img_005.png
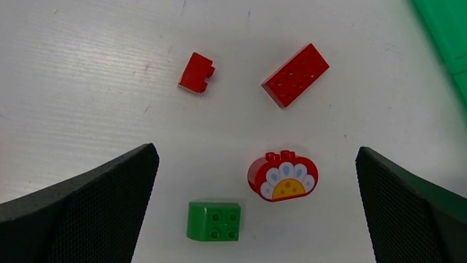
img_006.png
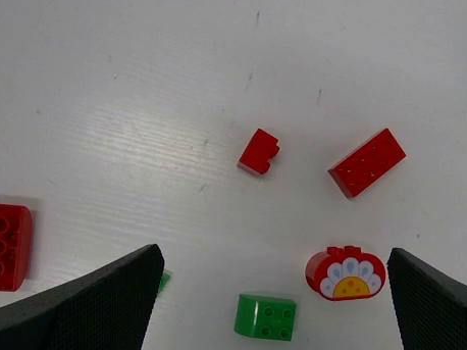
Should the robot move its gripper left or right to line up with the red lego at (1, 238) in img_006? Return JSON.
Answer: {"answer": "left"}
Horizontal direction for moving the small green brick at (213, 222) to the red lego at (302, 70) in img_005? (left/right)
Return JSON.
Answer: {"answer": "right"}
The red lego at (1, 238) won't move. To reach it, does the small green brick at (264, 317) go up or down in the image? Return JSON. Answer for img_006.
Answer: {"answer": "up"}
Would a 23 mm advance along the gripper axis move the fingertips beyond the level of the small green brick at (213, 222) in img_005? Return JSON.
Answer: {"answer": false}
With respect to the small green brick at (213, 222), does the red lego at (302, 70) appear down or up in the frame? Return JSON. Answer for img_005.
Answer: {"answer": "up"}
